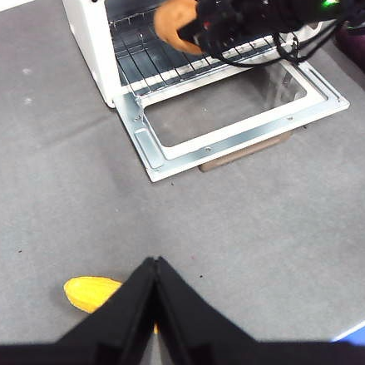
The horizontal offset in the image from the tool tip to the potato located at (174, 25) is 26 mm to the right.
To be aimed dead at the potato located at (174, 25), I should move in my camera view up.
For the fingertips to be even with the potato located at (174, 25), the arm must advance 426 mm.
